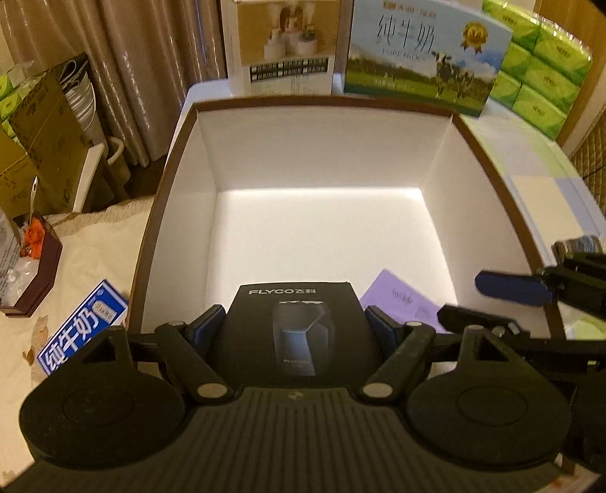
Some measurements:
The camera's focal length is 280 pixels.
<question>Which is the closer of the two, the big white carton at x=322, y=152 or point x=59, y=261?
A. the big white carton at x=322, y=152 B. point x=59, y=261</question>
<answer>A. the big white carton at x=322, y=152</answer>
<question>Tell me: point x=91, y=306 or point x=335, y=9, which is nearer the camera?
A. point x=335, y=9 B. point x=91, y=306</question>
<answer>A. point x=335, y=9</answer>
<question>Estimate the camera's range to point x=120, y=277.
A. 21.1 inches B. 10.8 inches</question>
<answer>A. 21.1 inches</answer>
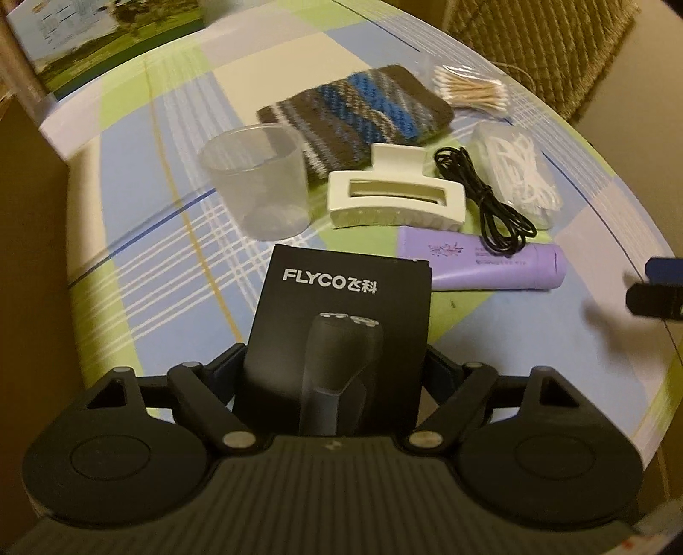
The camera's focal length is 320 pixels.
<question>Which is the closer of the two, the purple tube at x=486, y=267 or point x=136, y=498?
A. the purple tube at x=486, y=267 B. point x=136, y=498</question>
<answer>B. point x=136, y=498</answer>
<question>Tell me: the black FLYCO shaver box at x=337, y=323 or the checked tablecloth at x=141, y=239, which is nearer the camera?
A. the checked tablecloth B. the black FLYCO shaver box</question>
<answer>B. the black FLYCO shaver box</answer>
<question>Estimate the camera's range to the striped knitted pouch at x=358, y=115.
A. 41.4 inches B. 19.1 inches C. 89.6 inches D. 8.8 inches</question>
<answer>D. 8.8 inches</answer>
